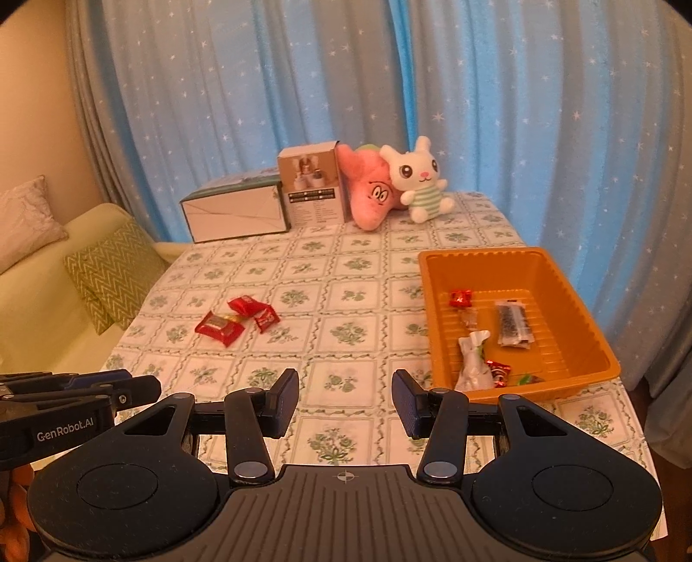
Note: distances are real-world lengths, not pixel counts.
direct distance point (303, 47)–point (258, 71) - 19 cm
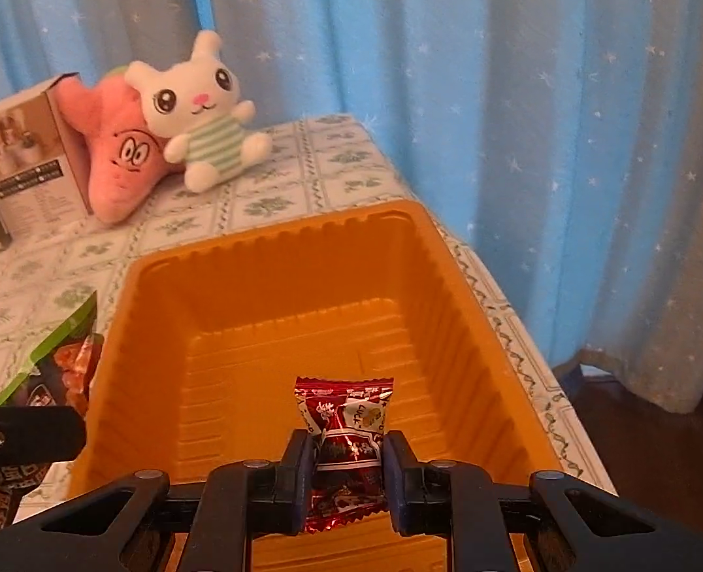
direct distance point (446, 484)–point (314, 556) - 16 cm
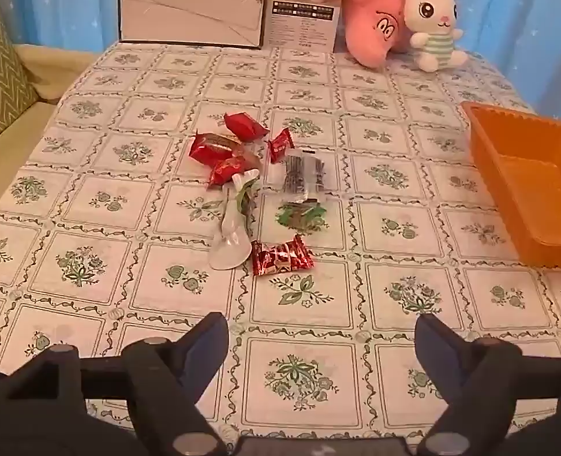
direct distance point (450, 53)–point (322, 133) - 39 cm
